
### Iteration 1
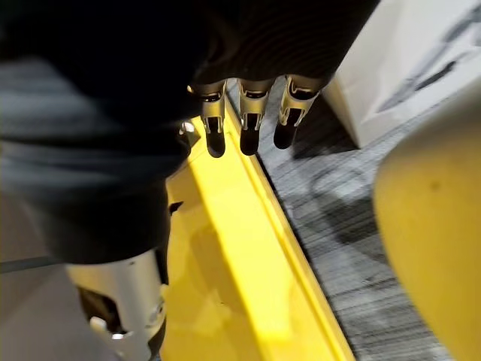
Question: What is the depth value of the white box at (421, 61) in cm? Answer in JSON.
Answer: {"answer_cm": 25.4}


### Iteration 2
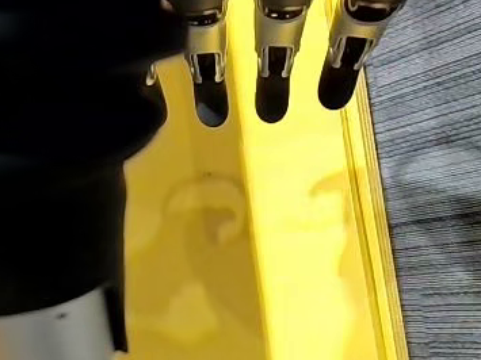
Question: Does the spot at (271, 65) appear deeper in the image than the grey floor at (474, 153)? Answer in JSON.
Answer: {"answer": false}

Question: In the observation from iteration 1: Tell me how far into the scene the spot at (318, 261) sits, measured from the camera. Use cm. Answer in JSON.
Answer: {"answer_cm": 58.0}

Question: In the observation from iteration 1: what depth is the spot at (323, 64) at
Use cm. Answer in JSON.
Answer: {"answer_cm": 6.8}

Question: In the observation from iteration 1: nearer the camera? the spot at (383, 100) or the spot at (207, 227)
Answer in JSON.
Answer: {"answer": "spot at (383, 100)"}

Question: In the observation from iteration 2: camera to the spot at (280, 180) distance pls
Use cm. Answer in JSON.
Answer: {"answer_cm": 44.5}

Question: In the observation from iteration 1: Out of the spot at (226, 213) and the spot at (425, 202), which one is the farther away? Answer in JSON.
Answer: {"answer": "spot at (226, 213)"}

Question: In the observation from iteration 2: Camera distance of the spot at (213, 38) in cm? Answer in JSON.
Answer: {"answer_cm": 12.3}

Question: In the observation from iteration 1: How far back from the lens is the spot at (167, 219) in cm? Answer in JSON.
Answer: {"answer_cm": 6.7}

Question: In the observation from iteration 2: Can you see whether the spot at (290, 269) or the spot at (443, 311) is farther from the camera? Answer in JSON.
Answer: {"answer": "spot at (443, 311)"}

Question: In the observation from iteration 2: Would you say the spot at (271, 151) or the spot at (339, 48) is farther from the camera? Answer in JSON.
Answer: {"answer": "spot at (271, 151)"}

